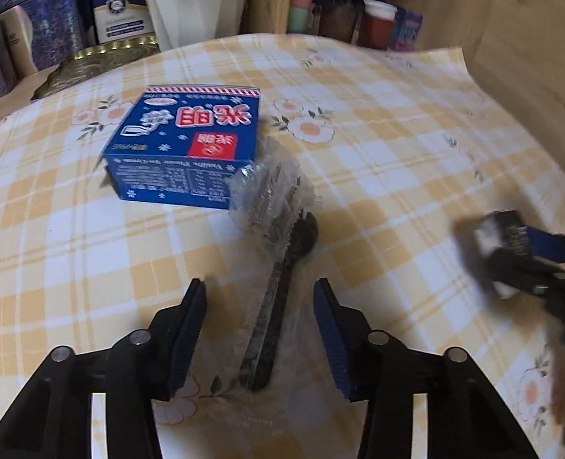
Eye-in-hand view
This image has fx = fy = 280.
pixel (68,104) depth (from camera): 21 cm
the blue box at (186,146) / pixel (68,104) distance: 21 cm
the blue box at (186,146) distance from lens: 13 cm
pixel (152,99) distance from pixel (375,171): 17 cm
estimated depth of pixel (337,290): 14 cm
